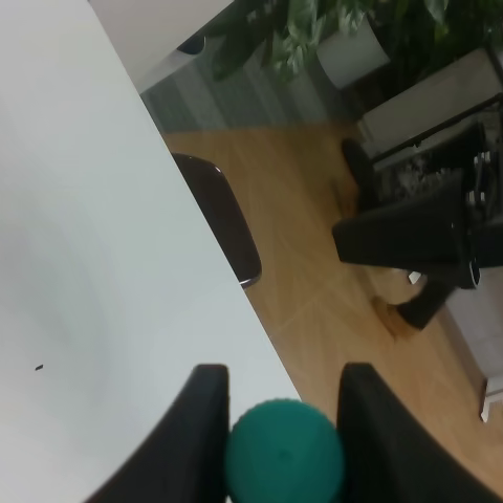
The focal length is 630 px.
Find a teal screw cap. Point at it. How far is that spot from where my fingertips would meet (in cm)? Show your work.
Where the fingertips would meet: at (282, 409), depth ≈ 12.4 cm
Teal screw cap: at (288, 471), depth ≈ 10.1 cm
Forward = object depth - fingertip depth = 10.1 - 12.4 = -2.3 cm
Right of the fingertips ≈ 0.0 cm
Down from the fingertips ≈ 0.4 cm
Straight-line distance = √(forward² + right² + down²) = √((-2.3)² + 0.0² + 0.4²) = 2.3 cm
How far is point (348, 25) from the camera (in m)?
1.541
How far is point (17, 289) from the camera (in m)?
0.378
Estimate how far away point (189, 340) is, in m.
0.501
